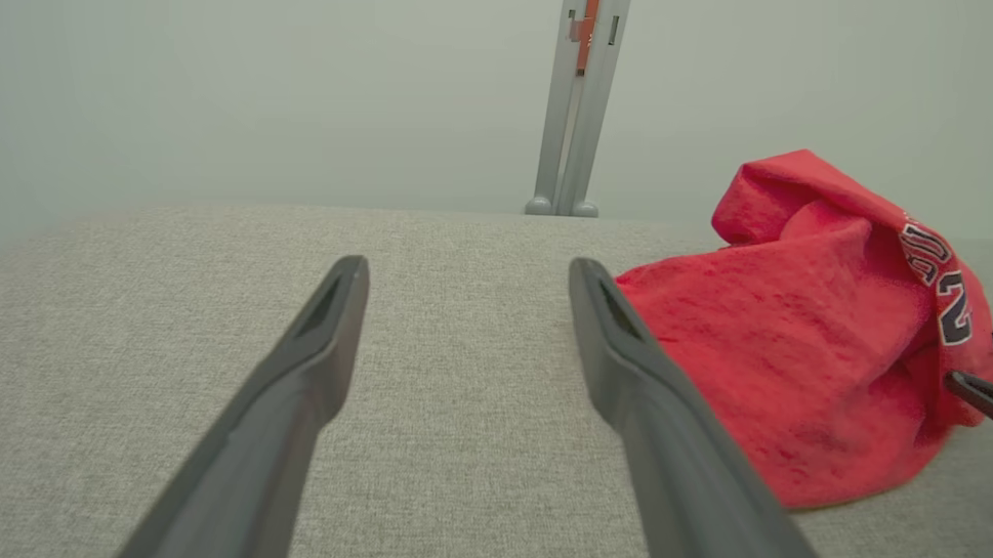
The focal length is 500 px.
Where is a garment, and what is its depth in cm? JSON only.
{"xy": [819, 320], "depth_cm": 20.3}
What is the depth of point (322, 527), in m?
0.192
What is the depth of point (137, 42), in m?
0.626
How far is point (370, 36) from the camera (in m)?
0.639
